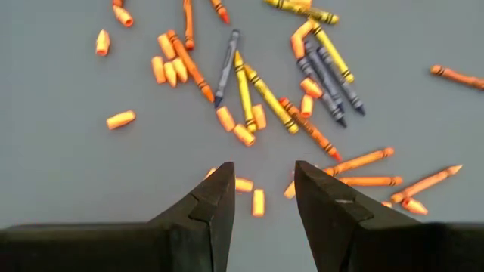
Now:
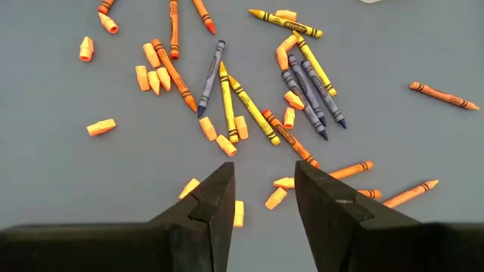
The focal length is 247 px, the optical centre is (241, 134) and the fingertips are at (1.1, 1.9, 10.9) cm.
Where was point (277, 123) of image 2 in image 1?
[295, 111]
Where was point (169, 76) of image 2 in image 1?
[185, 67]
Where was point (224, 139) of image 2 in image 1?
[241, 129]
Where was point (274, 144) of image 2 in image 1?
[292, 133]
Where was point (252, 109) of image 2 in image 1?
[268, 98]
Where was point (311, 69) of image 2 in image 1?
[327, 56]
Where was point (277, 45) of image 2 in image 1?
[292, 33]
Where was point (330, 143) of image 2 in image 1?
[349, 130]
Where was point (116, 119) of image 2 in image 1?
[135, 111]
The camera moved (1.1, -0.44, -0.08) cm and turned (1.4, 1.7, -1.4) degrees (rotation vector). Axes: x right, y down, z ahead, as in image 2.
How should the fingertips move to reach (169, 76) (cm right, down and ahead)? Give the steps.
In image 1: (185, 67)
Lens distortion: small
Without the rotation = (185, 67) rotated by (-1.4, -1.7, 1.4) degrees = (179, 72)
Parallax in x = 179 - 169 = 10 px
Pixels from centre = 179 - 241 = -62 px
Depth = (focal length * move right - pixels from centre * move ahead) / parallax = (247 * 1.1 - (-62) * (-0.08)) / 10 = (271.7 - 4.96) / 10 = 266.74 / 10 = 26.7 cm
Right of the camera = (x - centre x) * depth / focal length = (169 - 241) * 26.7 / 247 = -7.8 cm
Down from the camera = (y - centre y) * depth / focal length = (76 - 134) * 26.7 / 247 = -6.3 cm
From the fingertips = (right, down, depth) - fingertips = (-7.8, -6.3, 26.7) - (1.1, 1.9, 10.9) = (-8.9, -8.2, 15.8) cm
Is that point where the fingertips would close? no
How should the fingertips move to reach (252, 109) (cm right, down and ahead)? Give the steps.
In image 1: (268, 98)
Lens distortion: small
Without the rotation = (268, 98) rotated by (-1.4, -1.7, 1.4) degrees = (261, 105)
Parallax in x = 261 - 252 = 9 px, too small to triangulate
Estimated depth ~ 26.6 cm
Right of the camera = (x - centre x) * depth / focal length = (252 - 241) * 26.6 / 247 = 1.2 cm
Down from the camera = (y - centre y) * depth / focal length = (109 - 134) * 26.6 / 247 = -2.7 cm
From the fingertips = (right, down, depth) - fingertips = (1.2, -2.7, 26.6) - (1.1, 1.9, 10.9) = (0.1, -4.6, 15.7) cm
Is that point where the fingertips would close? no
